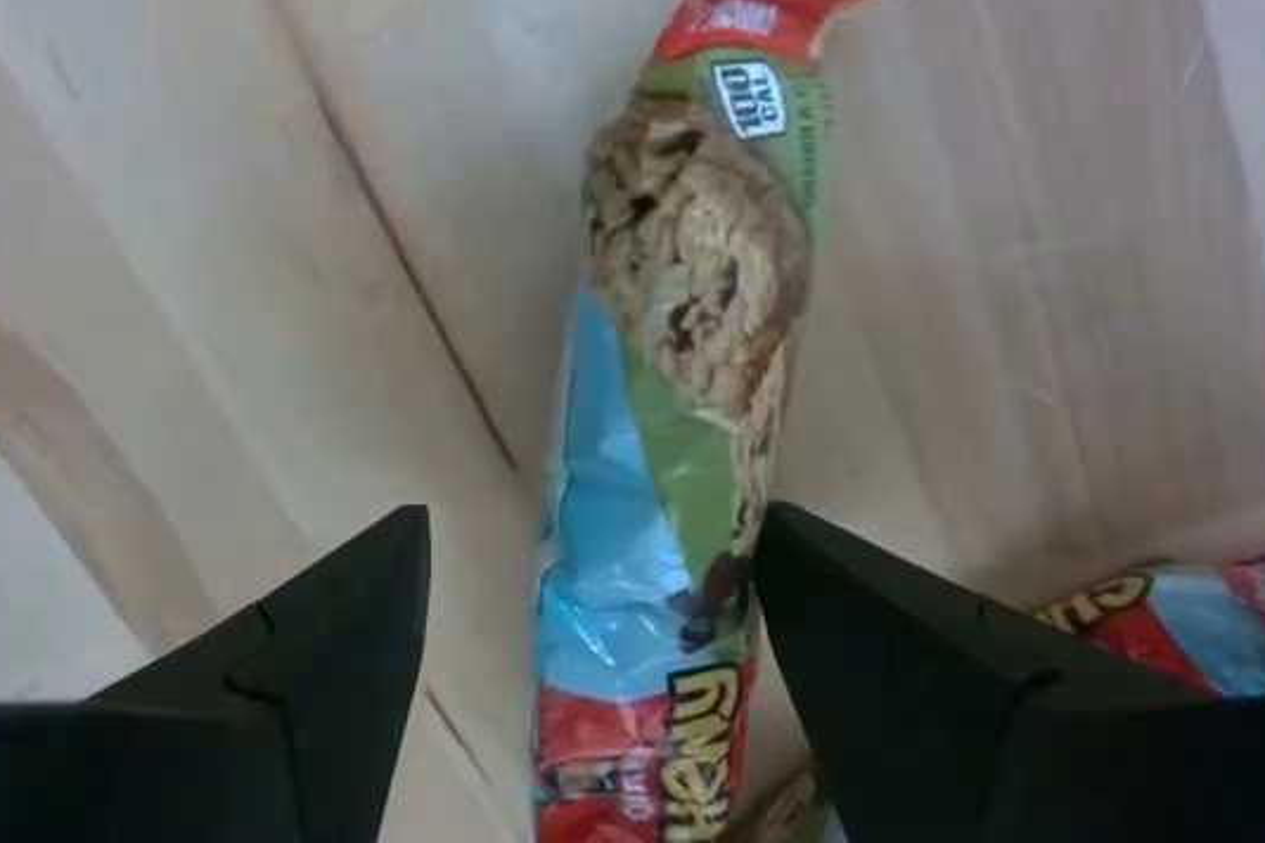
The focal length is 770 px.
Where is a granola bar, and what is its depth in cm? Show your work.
Pixel: (664, 441)
Edges: (565, 392), (777, 428)
Span in the image = √((777 - 565)² + (428 - 392)²) = 215 px
Actual span ≈ 2.3 cm
Depth = focal length × actual span / span in the image = 770 × 2.3 / 215 = 8.2 cm
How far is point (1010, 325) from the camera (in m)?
0.093
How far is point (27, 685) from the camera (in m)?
0.150
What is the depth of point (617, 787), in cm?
9.4
